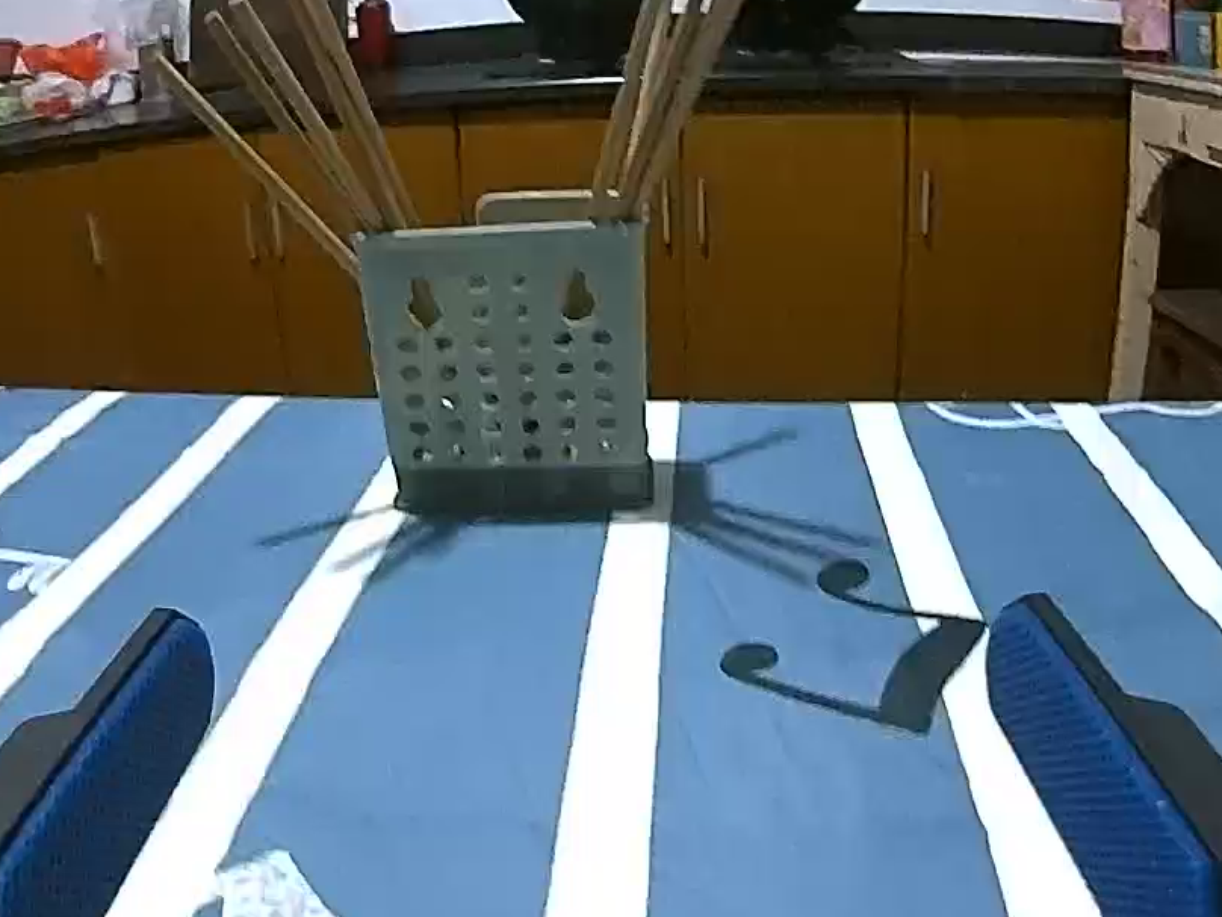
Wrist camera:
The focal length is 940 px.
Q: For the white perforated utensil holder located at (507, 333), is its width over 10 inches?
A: No
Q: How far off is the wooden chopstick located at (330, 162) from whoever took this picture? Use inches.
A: 15.3 inches
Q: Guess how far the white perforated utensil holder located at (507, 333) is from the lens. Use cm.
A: 42.6 centimetres
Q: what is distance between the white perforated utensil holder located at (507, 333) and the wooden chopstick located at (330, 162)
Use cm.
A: 11.1 centimetres
